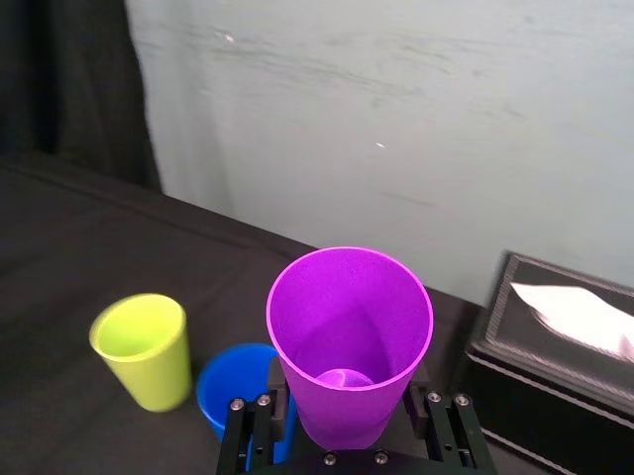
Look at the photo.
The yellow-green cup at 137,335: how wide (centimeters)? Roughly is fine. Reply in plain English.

Around 6 cm, I'd say.

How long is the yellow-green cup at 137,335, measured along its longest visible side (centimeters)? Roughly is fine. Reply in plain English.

Best guess, 10 cm.

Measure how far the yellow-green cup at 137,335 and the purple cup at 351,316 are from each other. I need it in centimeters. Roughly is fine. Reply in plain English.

My estimate is 22 cm.

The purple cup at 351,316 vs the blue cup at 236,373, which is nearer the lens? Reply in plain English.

Looks like the purple cup.

